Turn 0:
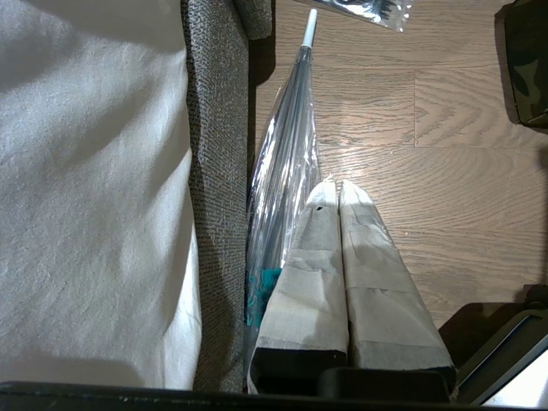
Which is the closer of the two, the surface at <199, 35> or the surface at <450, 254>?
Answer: the surface at <199, 35>
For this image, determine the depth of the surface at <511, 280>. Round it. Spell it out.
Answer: fifty-five centimetres
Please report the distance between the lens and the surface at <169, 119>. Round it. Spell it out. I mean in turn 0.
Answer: twenty-five centimetres
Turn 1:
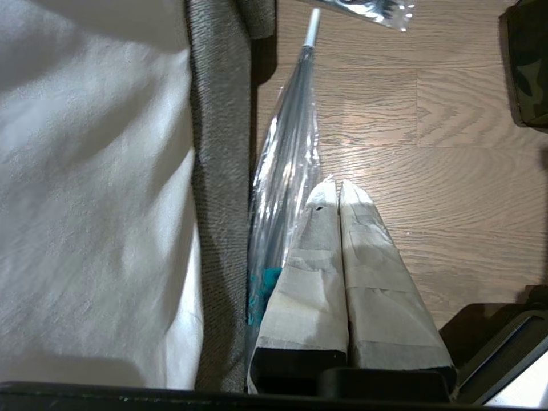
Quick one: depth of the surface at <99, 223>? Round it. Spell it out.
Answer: eighteen centimetres
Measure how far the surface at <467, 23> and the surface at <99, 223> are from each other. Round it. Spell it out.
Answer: sixty-four centimetres
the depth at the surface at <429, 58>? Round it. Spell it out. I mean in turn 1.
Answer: fifty-nine centimetres
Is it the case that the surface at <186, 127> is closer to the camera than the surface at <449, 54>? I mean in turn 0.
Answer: yes
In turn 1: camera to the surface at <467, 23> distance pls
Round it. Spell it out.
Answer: fifty-nine centimetres
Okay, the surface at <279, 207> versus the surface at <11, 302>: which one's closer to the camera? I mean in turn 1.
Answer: the surface at <11, 302>
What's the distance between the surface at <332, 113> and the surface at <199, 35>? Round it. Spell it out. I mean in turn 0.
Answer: thirty-three centimetres
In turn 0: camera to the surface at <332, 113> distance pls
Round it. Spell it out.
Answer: sixty-one centimetres
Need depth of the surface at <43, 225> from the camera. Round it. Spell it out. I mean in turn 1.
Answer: fifteen centimetres
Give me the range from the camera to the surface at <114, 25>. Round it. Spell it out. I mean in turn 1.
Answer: twenty centimetres
